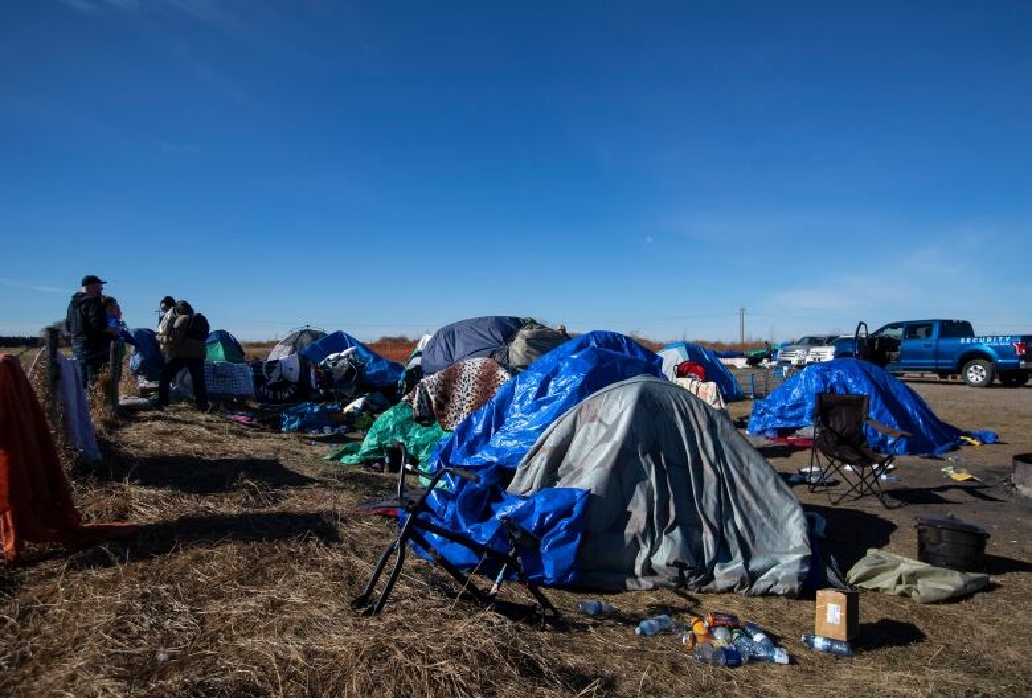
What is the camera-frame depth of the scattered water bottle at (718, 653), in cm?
349.0
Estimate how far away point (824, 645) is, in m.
3.701
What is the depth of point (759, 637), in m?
3.734
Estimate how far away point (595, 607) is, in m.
4.031
